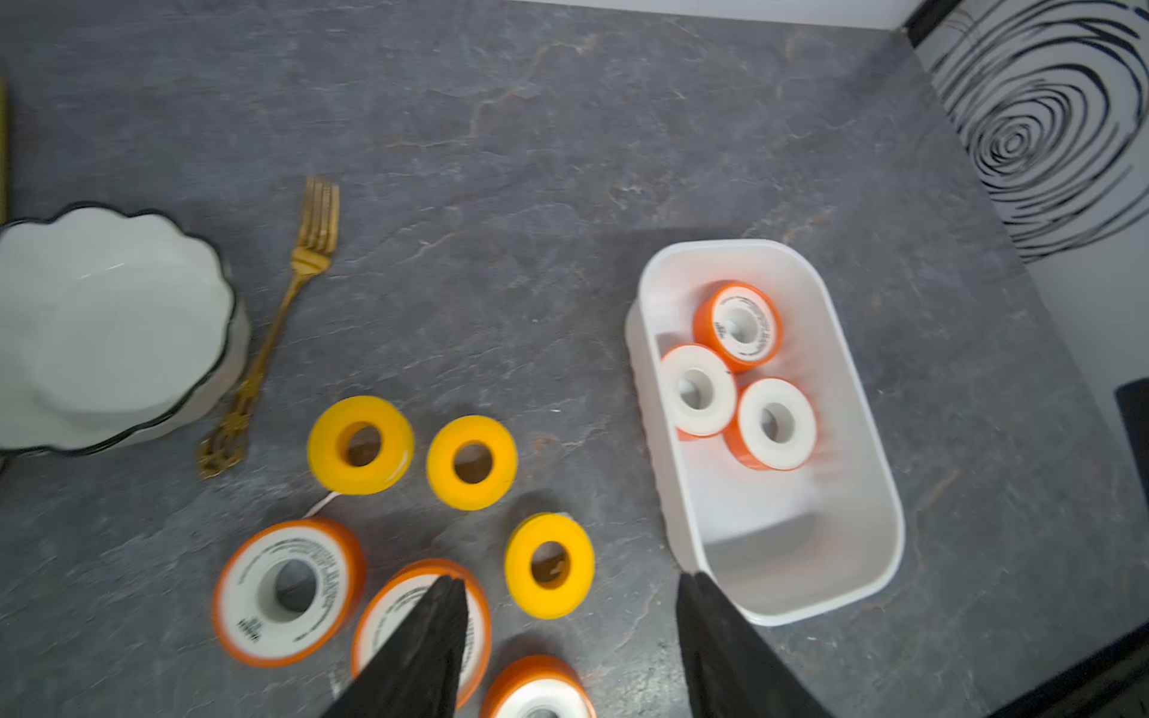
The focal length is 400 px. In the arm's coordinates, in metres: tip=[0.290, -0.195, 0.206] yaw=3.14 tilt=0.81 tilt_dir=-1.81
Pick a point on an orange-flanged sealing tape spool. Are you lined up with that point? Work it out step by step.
Orange-flanged sealing tape spool: pixel (265, 634)
Spot straight below the gripper: (502, 532)
Gap right in the image ≈ -0.129 m
Gap up in the image ≈ -0.045 m
Image right, in the arm's axes = (cos(yaw), sin(yaw)) = (cos(3.14), sin(3.14)) = (-1.000, 0.002)
Image up, in the arm's axes = (-sin(yaw), cos(yaw)) = (-0.002, -1.000)
Move = gap right × image right + gap up × image up = -0.129 × (-1.000, 0.002) + (-0.045) × (-0.002, -1.000) = (0.129, 0.045) m
Target = tip + move = (0.290, -0.195) + (0.129, 0.045) = (0.419, -0.150) m
Distance to move = √(0.129² + 0.045²) = 0.137 m
Lined up (within 0.02 m)? 0.137 ≥ 0.02, so no
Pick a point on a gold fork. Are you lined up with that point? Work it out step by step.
Gold fork: pixel (225, 447)
Spot straight below the gripper: (502, 532)
Gap right in the image ≈ -0.179 m
Gap up in the image ≈ 0.052 m
Image right, in the arm's axes = (cos(yaw), sin(yaw)) = (cos(3.14), sin(3.14)) = (-1.000, 0.002)
Image up, in the arm's axes = (-sin(yaw), cos(yaw)) = (-0.002, -1.000)
Move = gap right × image right + gap up × image up = -0.179 × (-1.000, 0.002) + 0.052 × (-0.002, -1.000) = (0.179, -0.052) m
Target = tip + move = (0.290, -0.195) + (0.179, -0.052) = (0.469, -0.247) m
Distance to move = √(0.179² + (-0.052)²) = 0.186 m
Lined up (within 0.02 m)? 0.186 ≥ 0.02, so no
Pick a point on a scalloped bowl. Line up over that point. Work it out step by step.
Scalloped bowl: pixel (125, 330)
Spot straight below the gripper: (502, 532)
Gap right in the image ≈ -0.245 m
Gap up in the image ≈ 0.119 m
Image right, in the arm's axes = (cos(yaw), sin(yaw)) = (cos(3.14), sin(3.14)) = (-1.000, 0.002)
Image up, in the arm's axes = (-sin(yaw), cos(yaw)) = (-0.002, -1.000)
Move = gap right × image right + gap up × image up = -0.245 × (-1.000, 0.002) + 0.119 × (-0.002, -1.000) = (0.245, -0.119) m
Target = tip + move = (0.290, -0.195) + (0.245, -0.119) = (0.535, -0.314) m
Distance to move = √(0.245² + (-0.119)²) = 0.272 m
Lined up to begin with (within 0.02 m)? 0.272 ≥ 0.02, so no
